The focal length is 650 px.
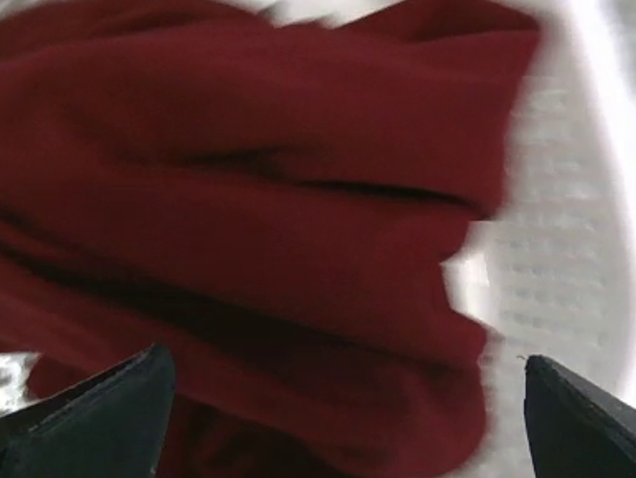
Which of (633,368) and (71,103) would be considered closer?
(71,103)

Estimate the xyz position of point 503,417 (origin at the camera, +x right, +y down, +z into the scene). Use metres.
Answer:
(0.076, 0.073, 0.255)

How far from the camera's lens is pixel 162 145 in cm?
16.3

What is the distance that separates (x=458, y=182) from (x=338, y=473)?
108mm

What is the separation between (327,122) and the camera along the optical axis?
0.538 ft

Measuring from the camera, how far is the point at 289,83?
16.4 cm

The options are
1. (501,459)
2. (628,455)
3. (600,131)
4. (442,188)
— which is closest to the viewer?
(628,455)

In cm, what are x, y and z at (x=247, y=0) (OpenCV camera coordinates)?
(-2.7, -9.2, 26.1)

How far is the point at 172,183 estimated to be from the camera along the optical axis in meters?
0.16

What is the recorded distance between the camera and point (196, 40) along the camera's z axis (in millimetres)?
168

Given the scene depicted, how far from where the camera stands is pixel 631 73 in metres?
0.32

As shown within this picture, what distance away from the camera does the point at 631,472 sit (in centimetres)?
8.2

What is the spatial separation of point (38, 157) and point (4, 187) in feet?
0.04

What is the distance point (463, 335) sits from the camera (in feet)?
0.62

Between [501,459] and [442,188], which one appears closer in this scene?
[442,188]

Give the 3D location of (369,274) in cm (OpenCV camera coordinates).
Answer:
(1.4, 1.0, 17.2)

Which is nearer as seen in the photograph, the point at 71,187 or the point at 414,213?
the point at 71,187

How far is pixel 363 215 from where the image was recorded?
17.3 cm

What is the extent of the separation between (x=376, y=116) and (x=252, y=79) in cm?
3.2

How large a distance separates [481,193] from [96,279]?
0.359ft

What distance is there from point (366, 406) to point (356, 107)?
0.08 metres

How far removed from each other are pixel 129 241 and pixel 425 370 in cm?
9.1

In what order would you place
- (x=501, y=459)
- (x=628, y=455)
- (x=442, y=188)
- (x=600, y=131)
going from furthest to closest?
1. (x=501, y=459)
2. (x=600, y=131)
3. (x=442, y=188)
4. (x=628, y=455)
